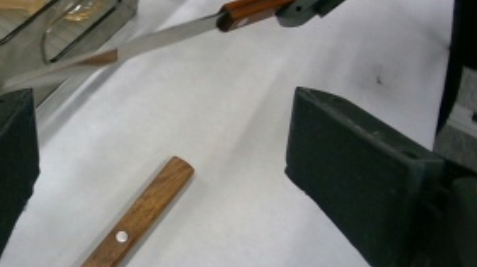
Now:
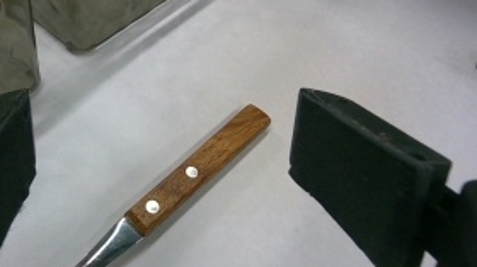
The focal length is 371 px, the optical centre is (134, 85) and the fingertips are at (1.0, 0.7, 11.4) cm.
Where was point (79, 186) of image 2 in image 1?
[21, 263]
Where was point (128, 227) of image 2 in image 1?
out of view
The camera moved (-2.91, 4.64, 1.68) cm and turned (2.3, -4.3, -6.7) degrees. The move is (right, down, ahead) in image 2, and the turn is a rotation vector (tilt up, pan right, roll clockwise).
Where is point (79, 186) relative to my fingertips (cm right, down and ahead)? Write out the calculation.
Match in image 1: (21, 263)
Lens distortion: small
Without the rotation = (21, 263) rotated by (-2.3, 4.3, 6.7) degrees = (28, 265)
Parallax in y = 265 - 186 = 79 px
Pixels from centre = 265 - 85 = 180 px
Depth = (focal length · move down - pixels from centre · move ahead) / parallax = (371 · 4.64 - 180 · 1.68) / 79 = (1721.44 - 302.4) / 79 = 1419.04 / 79 = 18.0 cm
Right of the camera = (x - centre x) · depth / focal length = (79 - 134) · 18.0 / 371 = -2.7 cm
Down from the camera = (y - centre y) · depth / focal length = (186 - 85) · 18.0 / 371 = 4.9 cm
From the fingertips = (right, down, depth) - fingertips = (-2.7, 4.9, 18.0) - (1.0, 0.7, 11.4) = (-3.7, 4.2, 6.6) cm
Is that point where the fingertips would close? no
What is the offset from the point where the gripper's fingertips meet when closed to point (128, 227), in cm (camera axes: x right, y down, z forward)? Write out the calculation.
Match in image 1: out of view, so can't triangulate
Estimated depth ≈ 15.9 cm
Right of the camera = (x - centre x) · depth / focal length = (128 - 134) · 15.9 / 371 = -0.3 cm
Down from the camera = (y - centre y) · depth / focal length = (227 - 85) · 15.9 / 371 = 6.1 cm
From the fingertips = (right, down, depth) - fingertips = (-0.3, 6.1, 15.9) - (1.0, 0.7, 11.4) = (-1.3, 5.4, 4.5) cm
Is that point where the fingertips would close? no
